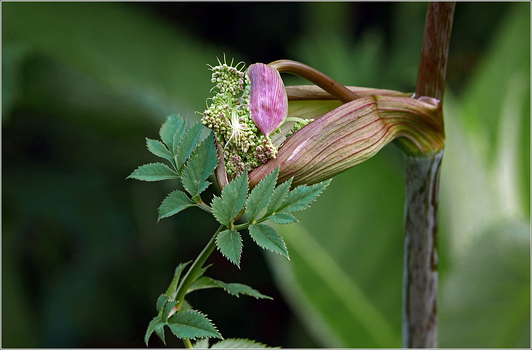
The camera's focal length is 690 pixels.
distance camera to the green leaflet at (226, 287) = 24 cm
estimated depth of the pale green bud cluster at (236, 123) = 22 cm
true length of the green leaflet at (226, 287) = 3 cm
